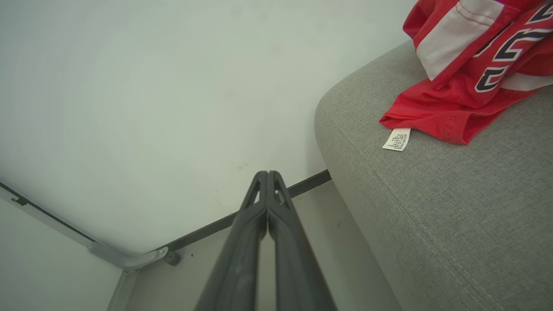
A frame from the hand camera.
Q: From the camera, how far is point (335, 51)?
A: roughly 18.8 inches
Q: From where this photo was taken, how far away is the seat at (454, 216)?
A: roughly 6.7 inches
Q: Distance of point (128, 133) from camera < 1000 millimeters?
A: yes
